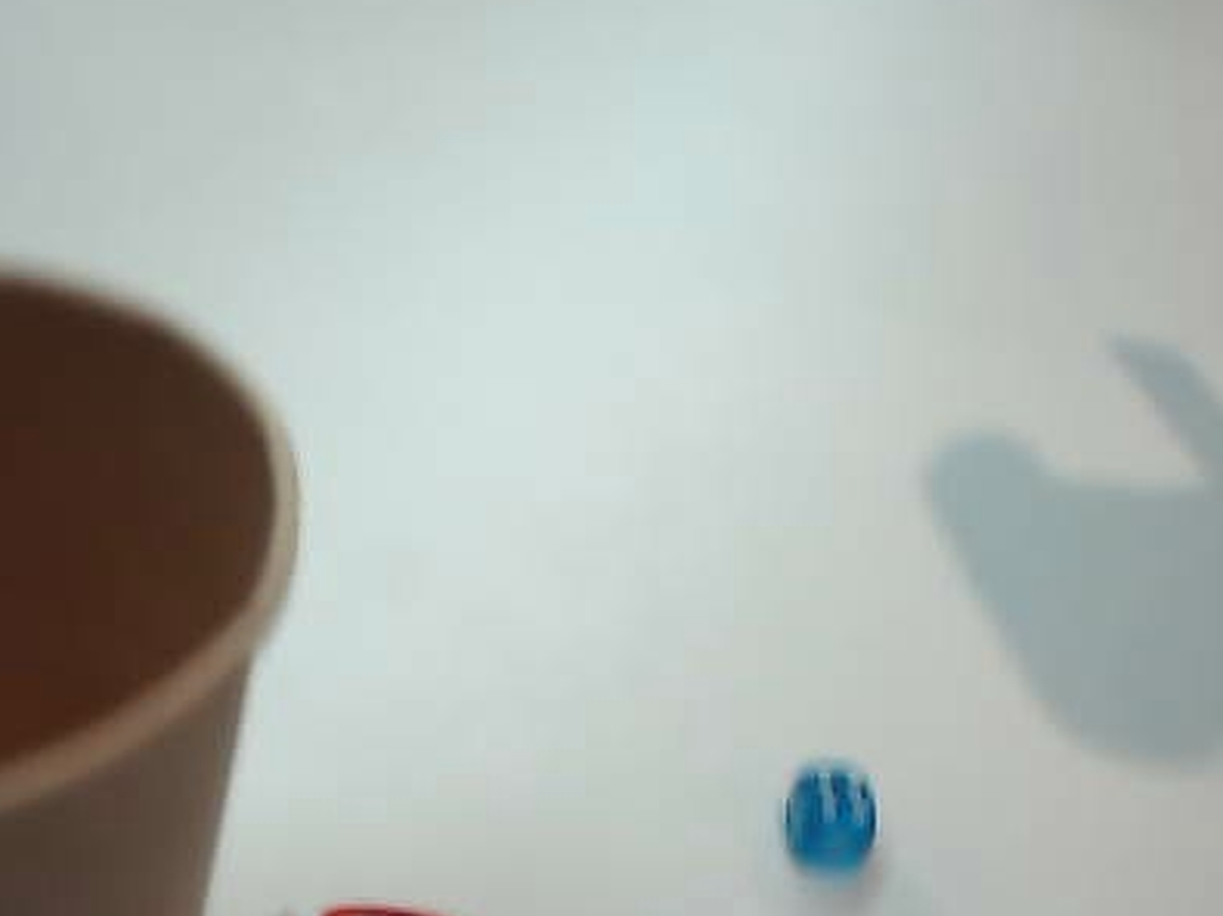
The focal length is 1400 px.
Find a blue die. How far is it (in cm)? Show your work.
Pixel: (834, 809)
Edge pixels: (831, 762), (831, 871)
Size in pixels = 871 - 762 = 109 px
Physical size: about 1.7 cm
Distance = focal length * physical size / size in pixels = 1400 * 1.7 / 109 = 21.8 cm
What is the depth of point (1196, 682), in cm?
27.1
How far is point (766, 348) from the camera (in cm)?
33.2
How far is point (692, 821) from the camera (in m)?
0.231
